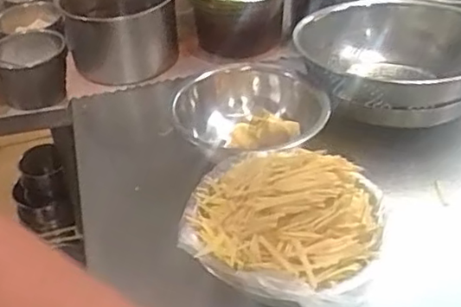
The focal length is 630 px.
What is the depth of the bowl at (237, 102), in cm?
70.5
